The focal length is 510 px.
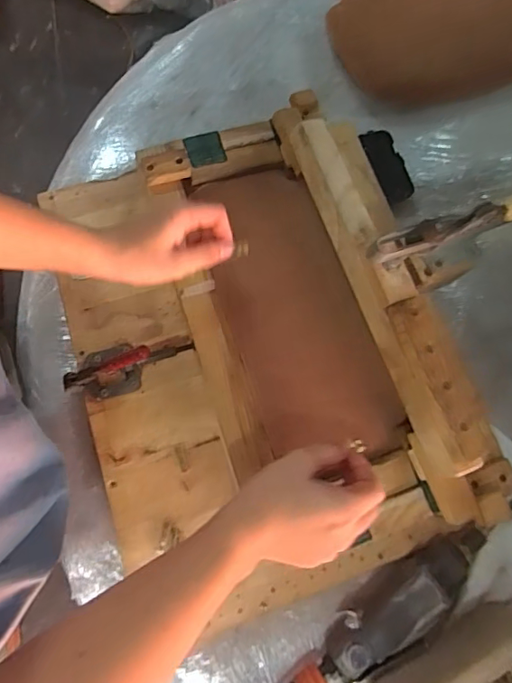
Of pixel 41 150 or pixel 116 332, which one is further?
pixel 41 150

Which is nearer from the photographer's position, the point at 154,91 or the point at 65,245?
the point at 65,245

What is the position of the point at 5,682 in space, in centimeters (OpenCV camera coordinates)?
(-15.3, 19.9, 33.8)

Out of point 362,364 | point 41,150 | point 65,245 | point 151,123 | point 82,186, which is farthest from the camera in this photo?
point 41,150

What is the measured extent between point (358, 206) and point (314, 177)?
2.53 inches

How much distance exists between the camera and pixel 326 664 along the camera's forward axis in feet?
1.919

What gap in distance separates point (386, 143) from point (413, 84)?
12.3cm

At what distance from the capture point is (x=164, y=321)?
625 millimetres

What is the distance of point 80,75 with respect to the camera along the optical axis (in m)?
1.519

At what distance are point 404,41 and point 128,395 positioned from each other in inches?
25.34

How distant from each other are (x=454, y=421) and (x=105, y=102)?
0.628 m

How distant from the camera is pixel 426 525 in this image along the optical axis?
0.627 meters

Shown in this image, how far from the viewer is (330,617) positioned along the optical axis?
0.606 metres

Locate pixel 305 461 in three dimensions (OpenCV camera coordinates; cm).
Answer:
(4.1, 10.0, 48.9)

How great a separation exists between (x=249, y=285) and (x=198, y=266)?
107 mm

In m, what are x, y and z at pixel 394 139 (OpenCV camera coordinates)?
(0.199, -0.299, 0.718)

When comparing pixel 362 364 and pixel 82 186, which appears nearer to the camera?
pixel 362 364

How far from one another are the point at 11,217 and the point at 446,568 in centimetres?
55.8

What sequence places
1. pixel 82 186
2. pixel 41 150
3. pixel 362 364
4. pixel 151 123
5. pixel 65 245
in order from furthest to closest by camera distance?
pixel 41 150
pixel 151 123
pixel 82 186
pixel 362 364
pixel 65 245

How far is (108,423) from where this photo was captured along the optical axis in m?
0.592

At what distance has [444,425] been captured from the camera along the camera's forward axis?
518 millimetres

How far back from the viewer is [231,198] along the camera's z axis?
0.606m

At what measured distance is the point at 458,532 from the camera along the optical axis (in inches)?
24.69
